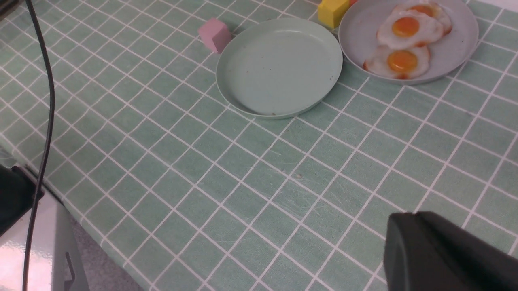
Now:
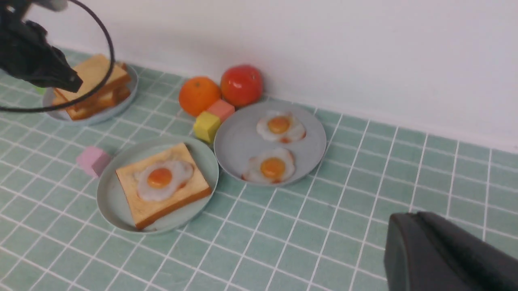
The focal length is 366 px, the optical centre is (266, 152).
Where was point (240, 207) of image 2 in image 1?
[360, 101]
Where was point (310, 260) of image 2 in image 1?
[433, 166]
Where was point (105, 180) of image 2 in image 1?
[224, 58]
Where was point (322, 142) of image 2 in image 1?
[471, 38]
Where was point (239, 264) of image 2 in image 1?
[351, 157]
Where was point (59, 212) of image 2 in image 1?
[180, 81]
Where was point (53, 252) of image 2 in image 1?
[174, 116]
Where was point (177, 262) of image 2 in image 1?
[288, 144]
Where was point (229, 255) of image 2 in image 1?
[341, 146]
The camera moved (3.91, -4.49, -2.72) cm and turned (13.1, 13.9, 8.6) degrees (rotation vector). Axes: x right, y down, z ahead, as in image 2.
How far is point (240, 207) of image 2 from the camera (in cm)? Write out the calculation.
Same point in image 1: (360, 101)
Lens distortion: small
Corrected for the turn = (360, 101) rotated by (-13.1, -13.9, -8.6) degrees = (267, 179)
Disparity in y = 179 − 207 = -28 px
Pixels from centre = 179 − 152 = 27 px
Depth = (focal length × move down − pixels from centre × move ahead) ÷ disparity = (366 × (-4.49) − 27 × (-2.72)) ÷ (-28) = (-1643.34 − (-73.44)) ÷ (-28) = -1569.9 ÷ (-28) = 56.1 cm
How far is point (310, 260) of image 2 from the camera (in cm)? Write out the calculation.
Same point in image 1: (433, 166)
Lens distortion: small
Corrected for the turn = (433, 166) rotated by (-13.1, -13.9, -8.6) degrees = (344, 230)
Disparity in x = 344 − 310 = 34 px
Pixels from centre = 344 − 266 = 78 px
Depth = (focal length × move right − pixels from centre × move ahead) ÷ disparity = (366 × 3.91 − 78 × (-2.72)) ÷ 34 = (1431.06 − (-212.16)) ÷ 34 = 1643.22 ÷ 34 = 48.3 cm
